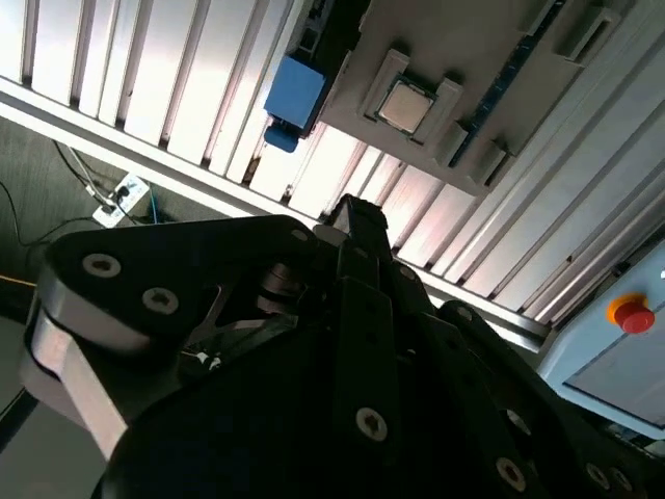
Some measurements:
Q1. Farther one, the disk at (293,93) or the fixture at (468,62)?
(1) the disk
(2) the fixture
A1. (2)

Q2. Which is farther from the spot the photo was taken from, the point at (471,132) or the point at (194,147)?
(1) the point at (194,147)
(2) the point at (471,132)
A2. (1)

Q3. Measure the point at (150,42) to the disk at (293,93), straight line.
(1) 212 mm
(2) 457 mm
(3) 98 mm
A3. (1)

